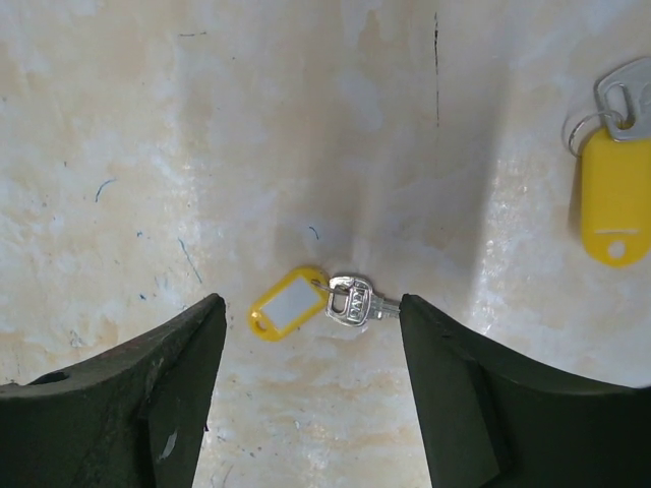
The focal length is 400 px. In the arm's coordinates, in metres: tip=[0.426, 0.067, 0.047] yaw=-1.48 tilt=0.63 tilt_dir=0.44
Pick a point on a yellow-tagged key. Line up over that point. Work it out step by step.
Yellow-tagged key: at (295, 299)
Where the gripper would land: (333, 273)
Error right in the image: about -0.017 m
Error up in the image: about -0.015 m
Image right, in the arm's axes = (cos(yaw), sin(yaw)) = (cos(-1.48), sin(-1.48)) = (0.091, -0.996)
Image up, in the arm's axes = (-sin(yaw), cos(yaw)) = (0.996, 0.091)
Move = error right * image right + error up * image up = -0.017 * (0.091, -0.996) + (-0.015) * (0.996, 0.091) = (-0.016, 0.016) m
Goal = tip + move = (0.426, 0.067) + (-0.016, 0.016) = (0.410, 0.083) m
Length of the move = sqrt((-0.016)^2 + 0.016^2) = 0.023 m
Lined up to begin with (within 0.02 m)? 0.023 >= 0.02, so no
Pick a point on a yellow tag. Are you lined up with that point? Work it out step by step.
Yellow tag: at (615, 168)
Where the gripper would land: (333, 273)
Error right in the image: about 0.100 m
Error up in the image: about 0.050 m
Image right, in the arm's axes = (cos(yaw), sin(yaw)) = (cos(-1.48), sin(-1.48)) = (0.091, -0.996)
Image up, in the arm's axes = (-sin(yaw), cos(yaw)) = (0.996, 0.091)
Move = error right * image right + error up * image up = 0.100 * (0.091, -0.996) + 0.050 * (0.996, 0.091) = (0.059, -0.095) m
Goal = tip + move = (0.426, 0.067) + (0.059, -0.095) = (0.485, -0.028) m
Length of the move = sqrt(0.059^2 + (-0.095)^2) = 0.112 m
Lined up (within 0.02 m)? 0.112 >= 0.02, so no
